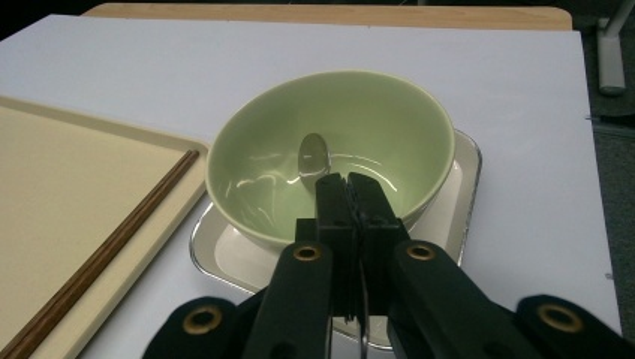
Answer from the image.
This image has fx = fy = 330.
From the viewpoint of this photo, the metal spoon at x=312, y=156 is 20 cm away.
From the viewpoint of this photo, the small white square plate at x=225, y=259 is 20 cm away.
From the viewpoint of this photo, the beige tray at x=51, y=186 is 27 cm away.
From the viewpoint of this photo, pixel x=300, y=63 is 34 cm away.
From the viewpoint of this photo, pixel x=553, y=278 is 17 cm away.
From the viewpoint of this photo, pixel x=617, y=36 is 129 cm away.
